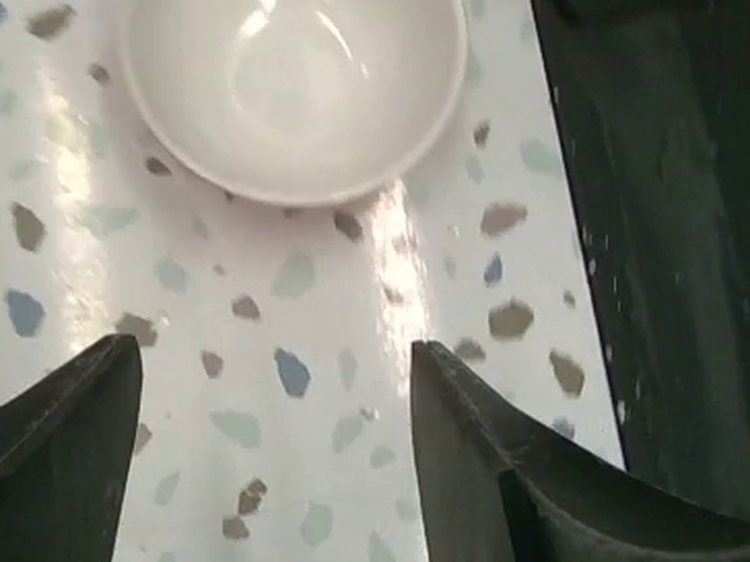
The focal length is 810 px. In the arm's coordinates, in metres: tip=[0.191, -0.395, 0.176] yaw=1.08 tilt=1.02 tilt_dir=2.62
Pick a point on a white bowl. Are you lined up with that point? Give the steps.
White bowl: pixel (293, 17)
Where the gripper would land if it went straight down: (268, 364)
Offset right in the picture ≈ 0.008 m
Offset up in the picture ≈ 0.140 m
Picture right, in the arm's axes = (cos(yaw), sin(yaw)) = (cos(1.08), sin(1.08)) = (0.471, 0.882)
Picture up, in the arm's axes = (-sin(yaw), cos(yaw)) = (-0.882, 0.471)
Move = offset right × picture right + offset up × picture up = 0.008 × (0.471, 0.882) + 0.140 × (-0.882, 0.471) = (-0.120, 0.073) m
Goal = tip + move = (0.191, -0.395) + (-0.120, 0.073) = (0.071, -0.322) m
Distance to move = √((-0.120)² + 0.073²) = 0.140 m
Lined up (within 0.02 m)? 0.140 ≥ 0.02, so no
